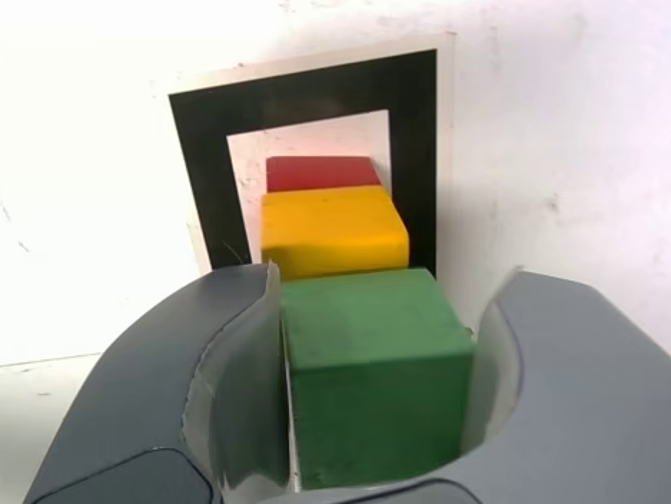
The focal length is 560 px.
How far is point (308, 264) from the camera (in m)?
0.152
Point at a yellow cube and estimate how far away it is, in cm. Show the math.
Location: (336, 231)
Opposite edges: (262, 237), (403, 226)
Apparent size = sqrt((403 - 262)**2 + (237 - 226)**2) = 141 px
Physical size ~ 3.9 cm
Distance = focal length * physical size / apparent size = 560 * 3.9 / 141 = 15.5 cm
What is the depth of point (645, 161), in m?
0.219
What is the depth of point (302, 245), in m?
0.150
